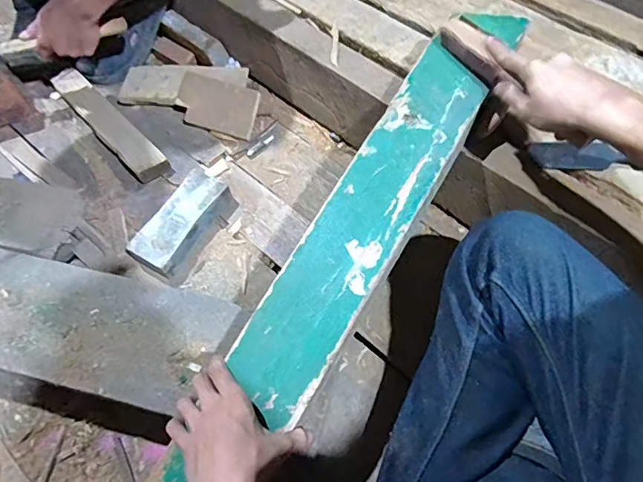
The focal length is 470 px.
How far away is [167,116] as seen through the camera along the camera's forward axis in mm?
838

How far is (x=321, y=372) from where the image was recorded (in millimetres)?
472

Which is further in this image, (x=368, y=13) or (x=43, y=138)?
(x=43, y=138)

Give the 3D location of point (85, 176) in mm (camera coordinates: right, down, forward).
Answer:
(-401, -110, 801)

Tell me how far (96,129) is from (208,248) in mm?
317

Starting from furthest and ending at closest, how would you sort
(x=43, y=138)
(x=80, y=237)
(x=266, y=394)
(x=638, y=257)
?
(x=43, y=138)
(x=80, y=237)
(x=638, y=257)
(x=266, y=394)

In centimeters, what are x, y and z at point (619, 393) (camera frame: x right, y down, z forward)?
(26.7, 13.7, 42.3)

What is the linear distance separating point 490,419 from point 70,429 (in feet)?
1.68

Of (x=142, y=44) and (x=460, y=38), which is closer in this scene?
(x=460, y=38)

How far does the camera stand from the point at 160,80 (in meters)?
0.86

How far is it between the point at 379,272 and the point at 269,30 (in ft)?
1.55

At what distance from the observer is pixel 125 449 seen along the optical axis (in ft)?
1.93

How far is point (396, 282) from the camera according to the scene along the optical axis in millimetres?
721

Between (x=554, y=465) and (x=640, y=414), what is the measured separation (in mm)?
95

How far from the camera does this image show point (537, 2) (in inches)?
30.39

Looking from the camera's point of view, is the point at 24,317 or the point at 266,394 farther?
the point at 24,317

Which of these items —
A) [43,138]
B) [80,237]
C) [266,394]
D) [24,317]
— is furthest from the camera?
[43,138]

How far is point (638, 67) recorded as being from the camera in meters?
0.68

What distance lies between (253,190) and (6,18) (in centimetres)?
76.9

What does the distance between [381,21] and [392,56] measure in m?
0.08

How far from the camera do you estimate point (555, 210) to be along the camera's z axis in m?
0.58

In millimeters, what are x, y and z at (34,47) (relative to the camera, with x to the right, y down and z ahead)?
(-459, -310, 755)

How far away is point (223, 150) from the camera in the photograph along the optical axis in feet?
2.62
